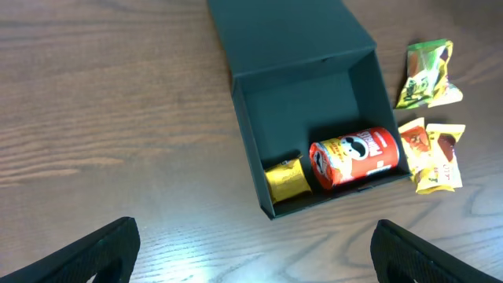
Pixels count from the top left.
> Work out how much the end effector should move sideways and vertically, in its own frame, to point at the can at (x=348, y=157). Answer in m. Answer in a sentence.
It's 0.125 meters right and 0.093 meters down in the gripper's frame.
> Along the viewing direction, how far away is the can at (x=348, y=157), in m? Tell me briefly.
0.335 meters, roughly.
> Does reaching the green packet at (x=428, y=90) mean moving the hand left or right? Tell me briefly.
Hmm, right.
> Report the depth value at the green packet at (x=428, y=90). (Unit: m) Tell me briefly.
About 0.399 meters.
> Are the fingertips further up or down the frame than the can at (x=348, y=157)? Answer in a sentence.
The fingertips are further down in the frame.
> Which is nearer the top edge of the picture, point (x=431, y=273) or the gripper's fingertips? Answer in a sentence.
The gripper's fingertips are closer to the top edge than point (x=431, y=273).
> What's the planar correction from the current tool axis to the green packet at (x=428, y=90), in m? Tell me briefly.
Move 0.276 meters right and 0.030 meters down.
